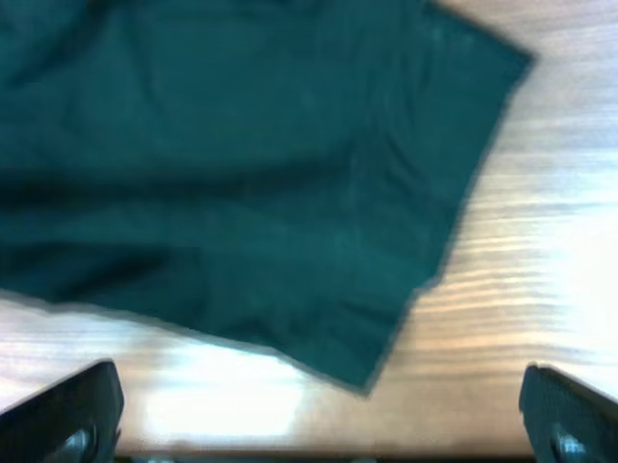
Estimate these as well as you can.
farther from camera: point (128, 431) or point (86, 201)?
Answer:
point (128, 431)
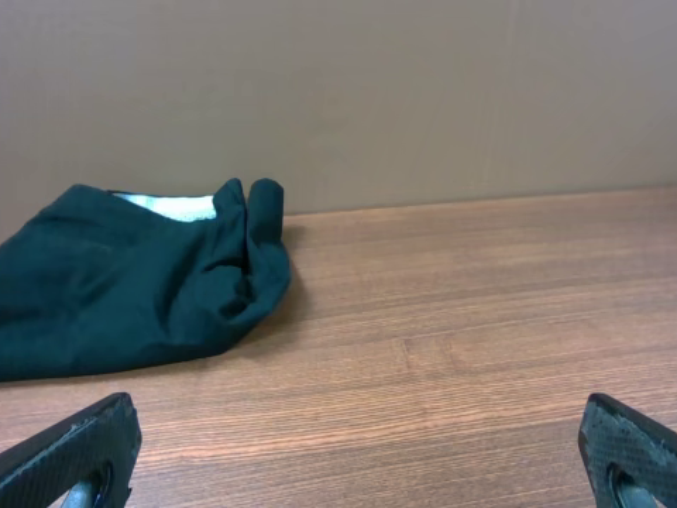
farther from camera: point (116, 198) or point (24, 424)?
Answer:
point (116, 198)
